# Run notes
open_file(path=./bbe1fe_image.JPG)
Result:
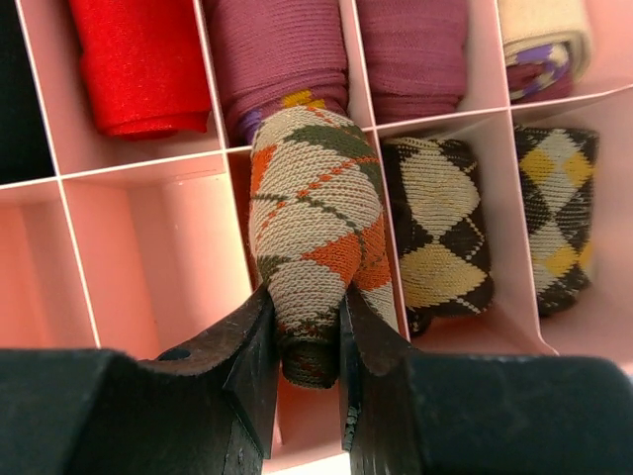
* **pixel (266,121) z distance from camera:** 5.0 in
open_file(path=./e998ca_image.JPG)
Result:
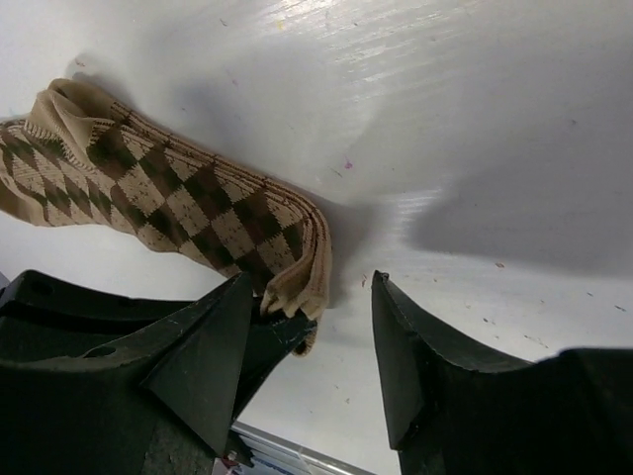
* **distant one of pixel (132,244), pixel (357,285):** Pixel (132,244)
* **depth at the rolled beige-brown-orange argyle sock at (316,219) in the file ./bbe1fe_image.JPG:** 4.4 in
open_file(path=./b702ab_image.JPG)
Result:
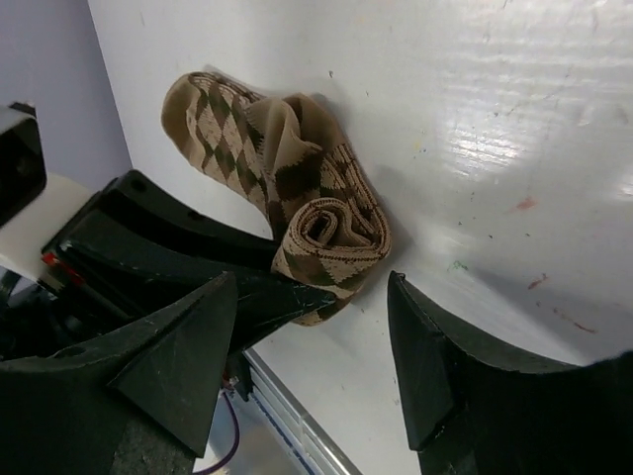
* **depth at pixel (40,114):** 21.7 in
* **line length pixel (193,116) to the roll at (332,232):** 6.3 in
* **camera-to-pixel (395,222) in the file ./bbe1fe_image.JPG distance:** 6.8 in
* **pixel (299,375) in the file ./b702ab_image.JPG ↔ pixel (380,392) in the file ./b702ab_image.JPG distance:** 4.5 in
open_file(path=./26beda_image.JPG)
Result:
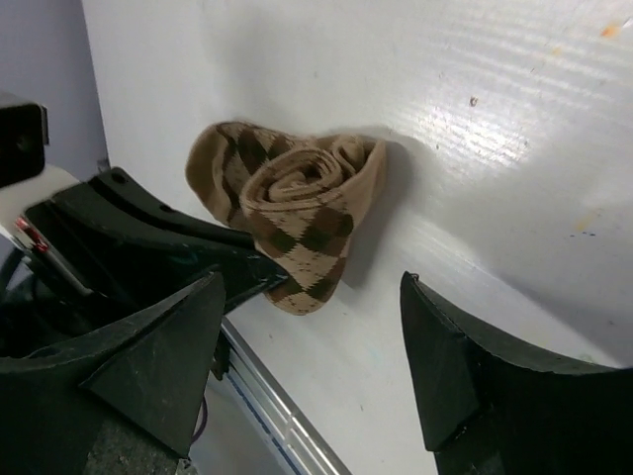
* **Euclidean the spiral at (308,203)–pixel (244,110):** 5.0 in
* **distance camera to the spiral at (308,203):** 6.5 in
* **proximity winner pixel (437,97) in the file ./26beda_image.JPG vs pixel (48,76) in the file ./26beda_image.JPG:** Pixel (437,97) in the file ./26beda_image.JPG
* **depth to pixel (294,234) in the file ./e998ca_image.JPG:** 6.9 in
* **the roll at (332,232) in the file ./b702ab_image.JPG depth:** 6.6 in
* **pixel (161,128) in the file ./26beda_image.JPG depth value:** 15.0 in
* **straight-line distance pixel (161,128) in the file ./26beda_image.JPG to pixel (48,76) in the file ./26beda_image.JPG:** 9.8 in
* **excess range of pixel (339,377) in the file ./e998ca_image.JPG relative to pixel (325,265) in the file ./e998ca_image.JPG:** 3.3 in
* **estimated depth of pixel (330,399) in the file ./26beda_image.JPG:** 11.3 in
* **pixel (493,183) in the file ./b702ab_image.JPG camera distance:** 5.2 in
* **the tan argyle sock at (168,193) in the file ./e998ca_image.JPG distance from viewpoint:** 7.8 in
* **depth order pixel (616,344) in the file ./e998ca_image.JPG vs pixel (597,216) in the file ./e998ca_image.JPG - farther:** Pixel (616,344) in the file ./e998ca_image.JPG
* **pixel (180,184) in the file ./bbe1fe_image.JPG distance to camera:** 8.0 in
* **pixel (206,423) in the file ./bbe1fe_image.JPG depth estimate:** 2.3 in
